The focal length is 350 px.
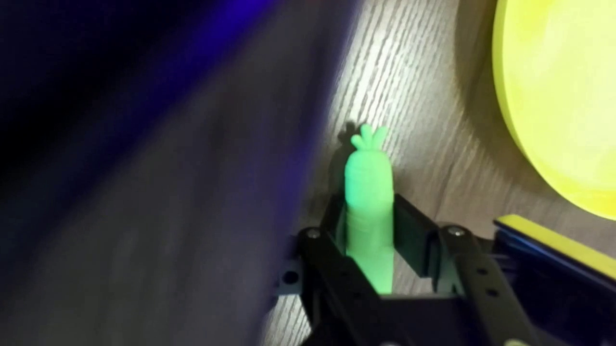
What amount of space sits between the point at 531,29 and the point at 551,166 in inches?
2.63

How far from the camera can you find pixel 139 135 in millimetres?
145

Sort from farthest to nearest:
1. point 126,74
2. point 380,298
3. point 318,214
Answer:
1. point 318,214
2. point 126,74
3. point 380,298

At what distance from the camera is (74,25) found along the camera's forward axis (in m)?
0.13

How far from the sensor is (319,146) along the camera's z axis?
16.0cm

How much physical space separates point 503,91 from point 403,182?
5.8cm

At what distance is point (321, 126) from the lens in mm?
158

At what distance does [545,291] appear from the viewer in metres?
0.11

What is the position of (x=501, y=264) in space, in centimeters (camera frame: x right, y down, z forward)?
(6.5, 3.0, 11.9)

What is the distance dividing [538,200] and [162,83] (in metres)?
0.19

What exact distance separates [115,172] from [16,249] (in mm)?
51

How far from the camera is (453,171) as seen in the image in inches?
6.83

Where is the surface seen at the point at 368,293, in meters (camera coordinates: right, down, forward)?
(0.015, 0.030, 0.089)

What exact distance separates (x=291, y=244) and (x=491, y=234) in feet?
0.39

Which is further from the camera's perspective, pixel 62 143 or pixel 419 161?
pixel 419 161

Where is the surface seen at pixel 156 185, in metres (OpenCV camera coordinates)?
(-0.066, 0.005, 0.151)

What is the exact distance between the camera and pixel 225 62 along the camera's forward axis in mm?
145

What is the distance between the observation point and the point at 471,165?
17.4 centimetres

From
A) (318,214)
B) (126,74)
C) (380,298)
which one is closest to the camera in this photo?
(380,298)

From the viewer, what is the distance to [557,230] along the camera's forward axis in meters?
0.19

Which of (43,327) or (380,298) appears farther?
(43,327)

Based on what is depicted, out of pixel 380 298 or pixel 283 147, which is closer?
pixel 380 298

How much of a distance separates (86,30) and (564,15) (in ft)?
0.67
